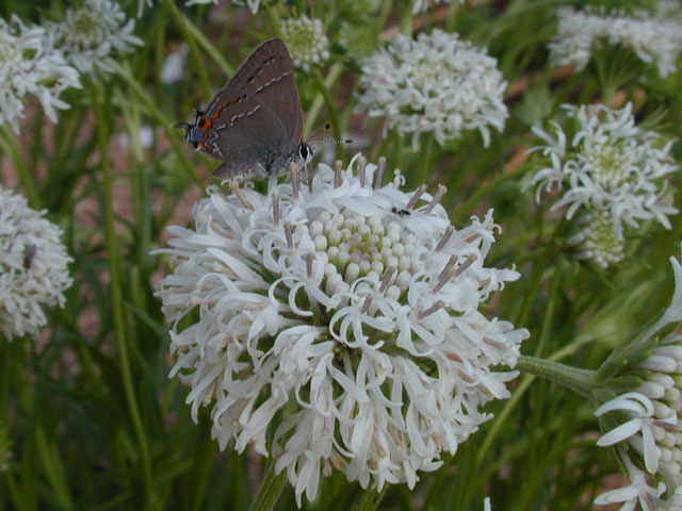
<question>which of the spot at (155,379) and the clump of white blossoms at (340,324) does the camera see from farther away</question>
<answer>The spot at (155,379).</answer>
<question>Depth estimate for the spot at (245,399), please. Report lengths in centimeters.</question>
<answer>10.8 cm.</answer>
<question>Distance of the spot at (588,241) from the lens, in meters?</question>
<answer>0.146 m.</answer>
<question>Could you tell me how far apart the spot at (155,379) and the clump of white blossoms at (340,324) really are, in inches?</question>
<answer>2.4 in.</answer>
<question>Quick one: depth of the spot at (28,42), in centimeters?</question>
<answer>14.3 cm.</answer>
